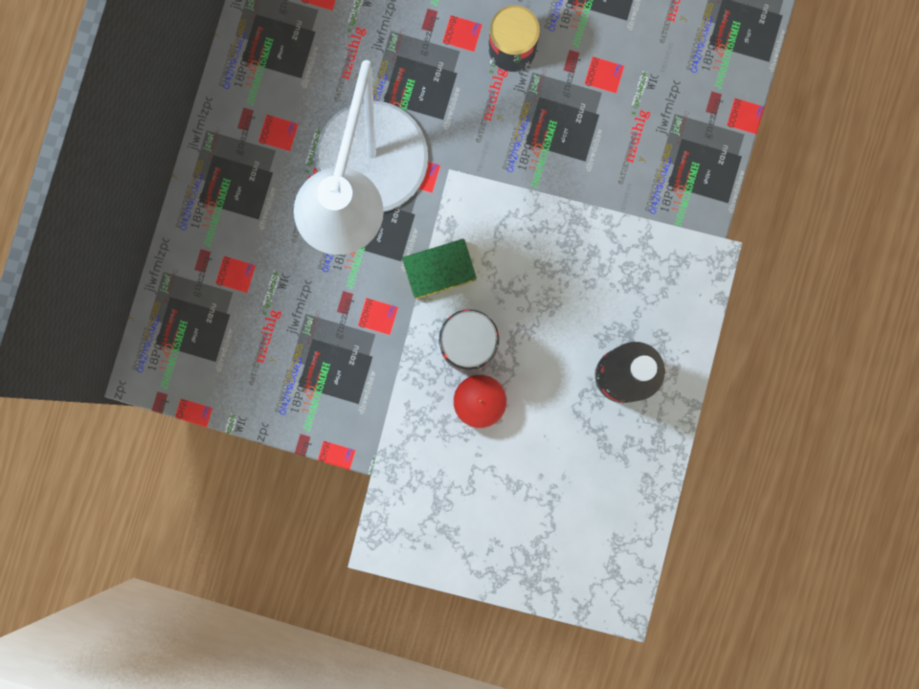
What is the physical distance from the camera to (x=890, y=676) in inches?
127.75

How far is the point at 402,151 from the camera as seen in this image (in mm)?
2430

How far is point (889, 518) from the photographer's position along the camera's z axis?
128.29 inches

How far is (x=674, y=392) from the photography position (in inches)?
95.68

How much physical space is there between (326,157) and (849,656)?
4.830 ft

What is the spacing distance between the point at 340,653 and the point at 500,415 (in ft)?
2.850

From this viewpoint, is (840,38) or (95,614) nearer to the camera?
(95,614)

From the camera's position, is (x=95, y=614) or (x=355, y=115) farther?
(x=95, y=614)

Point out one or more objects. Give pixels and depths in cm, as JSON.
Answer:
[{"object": "can", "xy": [513, 37], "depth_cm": 233.2}, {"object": "sponge", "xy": [439, 268], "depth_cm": 240.8}]

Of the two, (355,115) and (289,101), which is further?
(289,101)

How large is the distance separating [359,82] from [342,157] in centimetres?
11.0

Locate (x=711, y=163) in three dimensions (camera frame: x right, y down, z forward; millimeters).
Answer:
(349, -251, 2446)

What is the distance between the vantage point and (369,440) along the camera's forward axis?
7.971 ft

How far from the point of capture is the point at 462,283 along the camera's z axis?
2.419m

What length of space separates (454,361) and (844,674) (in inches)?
52.42

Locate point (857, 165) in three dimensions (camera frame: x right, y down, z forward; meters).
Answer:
(0.741, -0.334, 3.290)

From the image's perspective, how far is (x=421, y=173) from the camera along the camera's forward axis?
243.0 centimetres

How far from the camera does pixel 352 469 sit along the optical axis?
7.966ft
